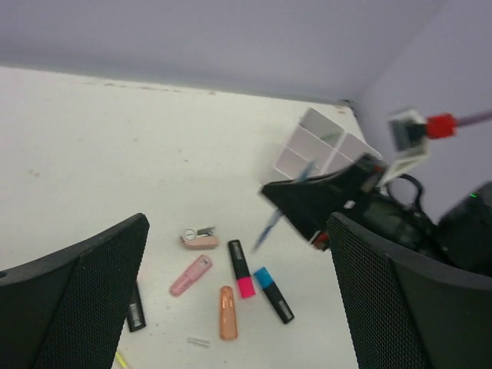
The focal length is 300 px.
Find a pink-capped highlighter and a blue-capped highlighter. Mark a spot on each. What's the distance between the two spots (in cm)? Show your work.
Pink-capped highlighter: pixel (240, 269), depth ≈ 53.8 cm
Blue-capped highlighter: pixel (273, 294), depth ≈ 53.8 cm
Offset across the image ≈ 7.4 cm
Depth offset = 53.8 − 53.8 = 0.0 cm
Total distance = √(offset across the image² + depth offset²) = √(7.4² + 0.0²) = 7.4 cm
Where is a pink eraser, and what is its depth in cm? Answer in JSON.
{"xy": [190, 275], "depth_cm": 50.3}
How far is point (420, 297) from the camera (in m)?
0.07
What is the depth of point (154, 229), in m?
0.53
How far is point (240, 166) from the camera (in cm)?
66.7
